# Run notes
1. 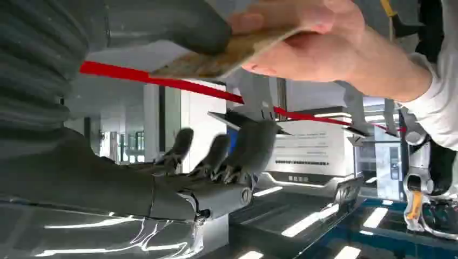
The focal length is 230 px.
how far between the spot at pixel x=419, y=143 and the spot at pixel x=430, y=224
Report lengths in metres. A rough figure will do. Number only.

0.7

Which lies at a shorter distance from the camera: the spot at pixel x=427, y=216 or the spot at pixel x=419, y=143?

spot at pixel x=419, y=143

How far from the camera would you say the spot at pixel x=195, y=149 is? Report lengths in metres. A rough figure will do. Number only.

3.4

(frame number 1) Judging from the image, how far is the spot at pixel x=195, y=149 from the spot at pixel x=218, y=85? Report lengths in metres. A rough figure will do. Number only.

1.3

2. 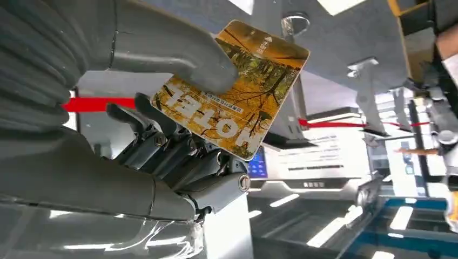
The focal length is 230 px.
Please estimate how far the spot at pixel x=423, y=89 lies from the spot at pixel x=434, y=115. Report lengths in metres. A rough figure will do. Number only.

0.2

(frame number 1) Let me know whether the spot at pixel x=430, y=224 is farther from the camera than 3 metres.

No.

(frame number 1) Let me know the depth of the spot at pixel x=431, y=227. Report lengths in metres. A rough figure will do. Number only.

1.6

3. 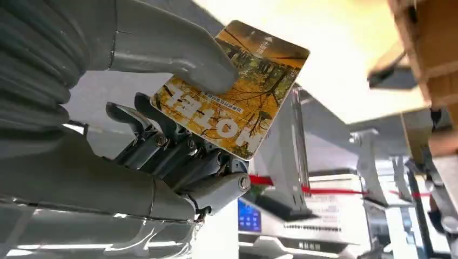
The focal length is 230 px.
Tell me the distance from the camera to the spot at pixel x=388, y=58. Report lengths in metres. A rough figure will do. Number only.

0.3

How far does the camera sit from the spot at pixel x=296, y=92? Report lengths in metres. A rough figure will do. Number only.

2.1

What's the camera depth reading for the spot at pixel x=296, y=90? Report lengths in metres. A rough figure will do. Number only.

2.1

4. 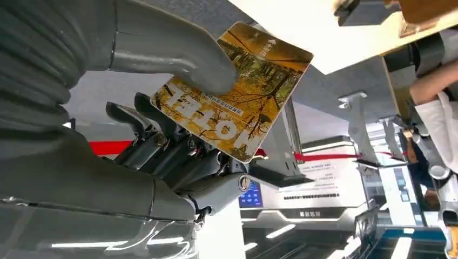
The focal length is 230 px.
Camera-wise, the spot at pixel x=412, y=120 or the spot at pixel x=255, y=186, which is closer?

spot at pixel x=412, y=120

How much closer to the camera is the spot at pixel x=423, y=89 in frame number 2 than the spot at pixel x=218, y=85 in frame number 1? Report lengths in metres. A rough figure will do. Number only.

2.5

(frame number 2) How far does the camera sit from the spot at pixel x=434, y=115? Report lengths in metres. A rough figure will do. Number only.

1.4

